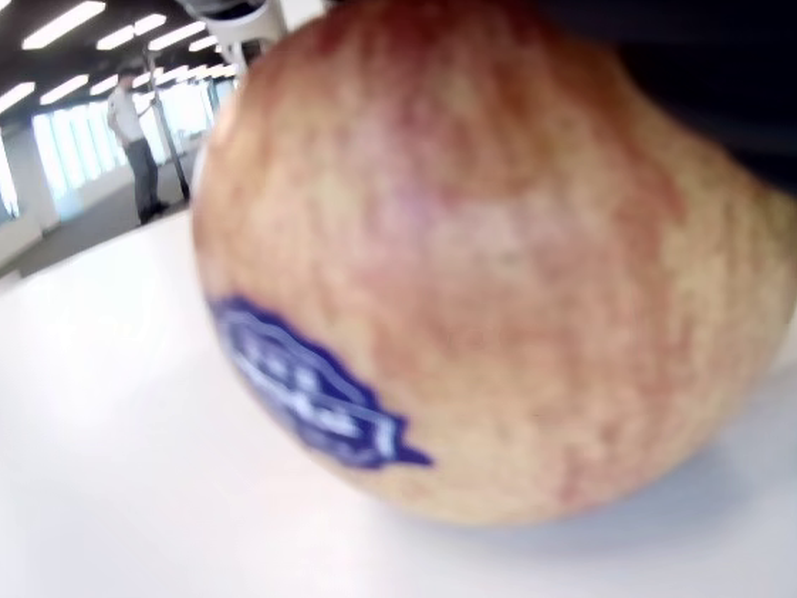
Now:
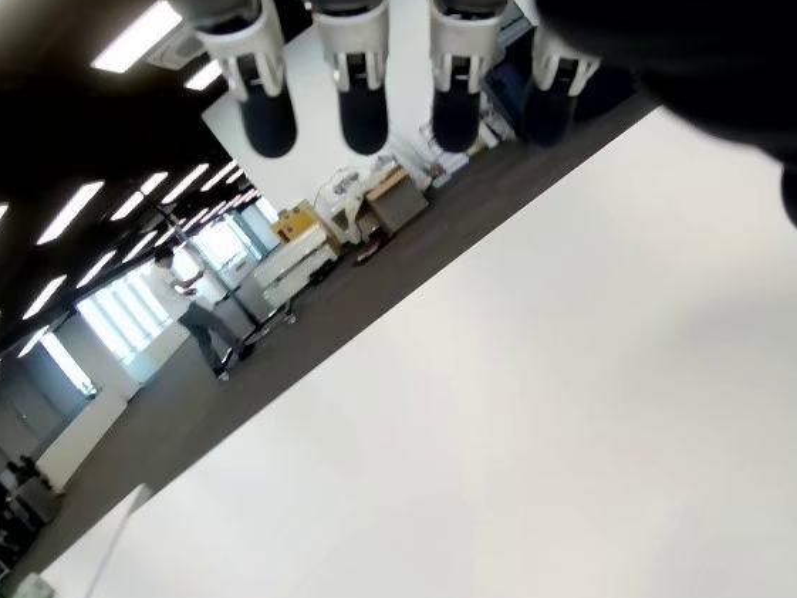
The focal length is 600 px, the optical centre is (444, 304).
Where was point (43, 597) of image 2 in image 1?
out of view
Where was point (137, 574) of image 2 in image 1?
out of view
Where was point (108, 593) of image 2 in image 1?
out of view
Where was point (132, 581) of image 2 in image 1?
out of view
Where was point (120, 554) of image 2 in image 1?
out of view
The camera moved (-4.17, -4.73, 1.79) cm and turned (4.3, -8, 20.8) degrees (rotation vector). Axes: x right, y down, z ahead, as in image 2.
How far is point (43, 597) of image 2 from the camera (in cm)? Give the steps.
Same point in image 1: out of view, so can't triangulate
Estimated depth ≈ 43.7 cm
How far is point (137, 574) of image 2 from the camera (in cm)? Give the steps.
Same point in image 1: out of view, so can't triangulate
Estimated depth ≈ 35.7 cm
